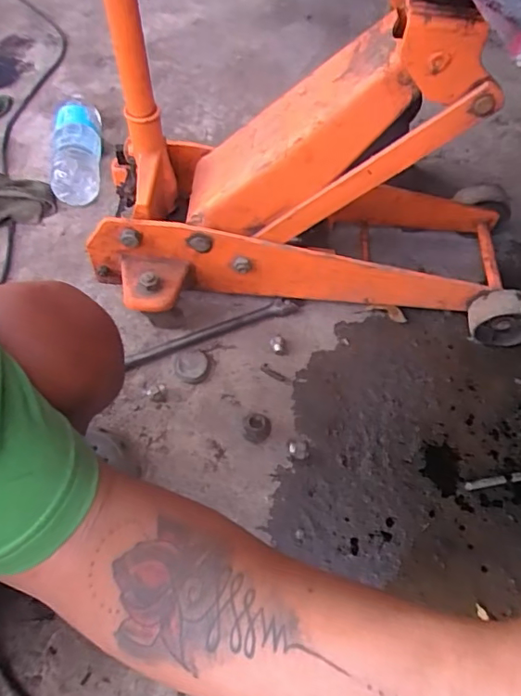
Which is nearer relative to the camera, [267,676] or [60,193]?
[267,676]

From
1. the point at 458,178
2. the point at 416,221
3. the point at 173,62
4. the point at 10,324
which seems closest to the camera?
the point at 10,324

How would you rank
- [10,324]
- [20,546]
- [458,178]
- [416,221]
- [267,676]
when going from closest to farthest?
[267,676]
[20,546]
[10,324]
[416,221]
[458,178]

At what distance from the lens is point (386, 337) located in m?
0.814

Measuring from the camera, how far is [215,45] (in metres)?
1.232

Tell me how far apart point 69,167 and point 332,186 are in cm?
47.0

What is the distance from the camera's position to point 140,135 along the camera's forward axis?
0.670 m

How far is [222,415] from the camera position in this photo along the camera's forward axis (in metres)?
0.737

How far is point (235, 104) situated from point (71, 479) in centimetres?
99.0

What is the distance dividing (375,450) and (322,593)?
0.502 meters

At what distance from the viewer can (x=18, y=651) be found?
583mm

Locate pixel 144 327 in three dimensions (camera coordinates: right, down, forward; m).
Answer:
(-0.178, -0.032, 0.806)

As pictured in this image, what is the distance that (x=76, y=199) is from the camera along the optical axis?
0.895 metres

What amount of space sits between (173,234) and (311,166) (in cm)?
20.8

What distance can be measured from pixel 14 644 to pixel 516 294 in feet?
2.554

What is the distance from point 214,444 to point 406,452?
0.263 meters

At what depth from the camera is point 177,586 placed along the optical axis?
0.258 metres

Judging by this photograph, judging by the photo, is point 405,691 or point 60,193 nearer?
point 405,691

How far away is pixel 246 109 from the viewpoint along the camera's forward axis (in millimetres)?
1071

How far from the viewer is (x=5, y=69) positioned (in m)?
1.089

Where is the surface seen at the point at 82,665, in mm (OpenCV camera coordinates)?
(-197, 351, 583)

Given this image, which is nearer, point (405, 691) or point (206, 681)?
point (405, 691)

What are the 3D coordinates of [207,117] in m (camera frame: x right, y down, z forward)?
(-0.107, -0.463, 1.060)
